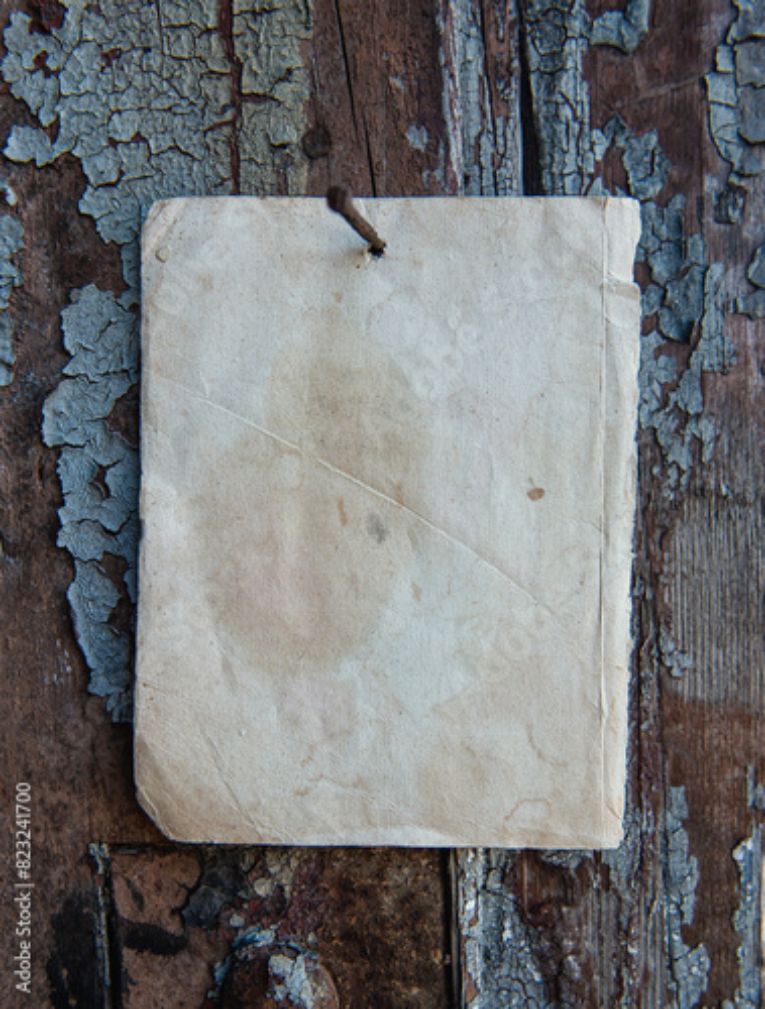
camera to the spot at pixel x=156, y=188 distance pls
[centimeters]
Around 28.3 cm.
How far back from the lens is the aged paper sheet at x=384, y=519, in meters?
Somewhere near 0.273 m.
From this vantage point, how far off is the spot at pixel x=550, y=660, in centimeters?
27.2 cm.
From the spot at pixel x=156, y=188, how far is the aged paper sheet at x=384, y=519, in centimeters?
The distance is about 12.5 cm.
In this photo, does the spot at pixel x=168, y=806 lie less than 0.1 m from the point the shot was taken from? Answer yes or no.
No.
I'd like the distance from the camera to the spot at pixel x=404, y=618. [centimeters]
Somewhere near 27.3 cm.
